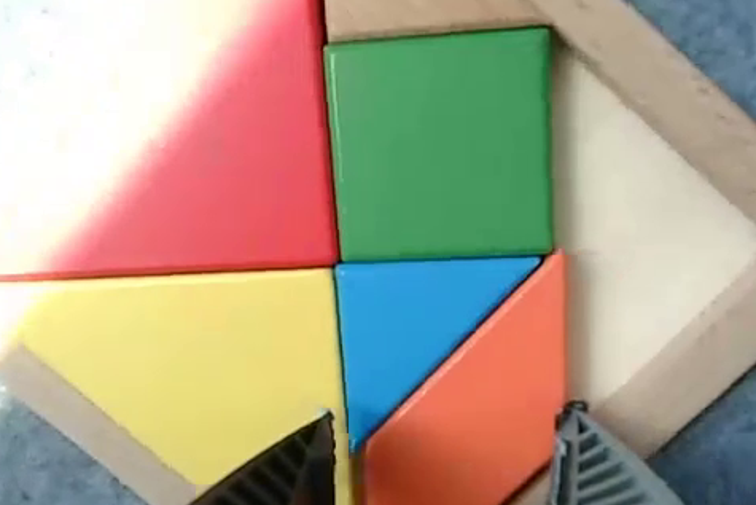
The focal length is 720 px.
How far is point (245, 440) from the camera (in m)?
0.135
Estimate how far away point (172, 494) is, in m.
0.141
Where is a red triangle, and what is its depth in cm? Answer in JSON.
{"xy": [233, 172], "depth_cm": 12.3}
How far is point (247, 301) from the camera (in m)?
0.128
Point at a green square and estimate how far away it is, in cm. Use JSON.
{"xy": [441, 144], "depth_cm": 11.7}
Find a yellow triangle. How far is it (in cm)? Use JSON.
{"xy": [201, 379], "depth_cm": 13.3}
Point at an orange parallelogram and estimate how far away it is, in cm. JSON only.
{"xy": [462, 443], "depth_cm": 12.7}
